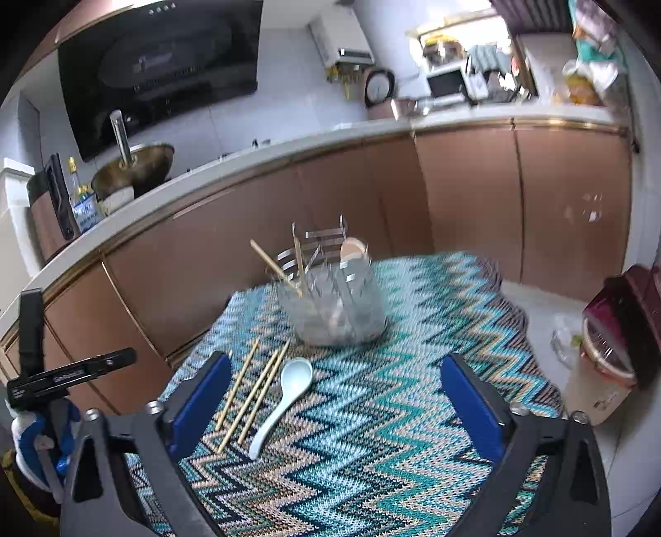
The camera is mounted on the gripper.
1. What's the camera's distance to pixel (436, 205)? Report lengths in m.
1.045 m
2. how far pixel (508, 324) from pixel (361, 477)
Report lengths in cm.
26.8 cm
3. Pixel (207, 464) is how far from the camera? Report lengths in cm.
22.9 cm
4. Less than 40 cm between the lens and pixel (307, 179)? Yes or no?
no
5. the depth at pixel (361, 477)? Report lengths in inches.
7.5 in
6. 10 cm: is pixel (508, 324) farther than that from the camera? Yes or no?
yes
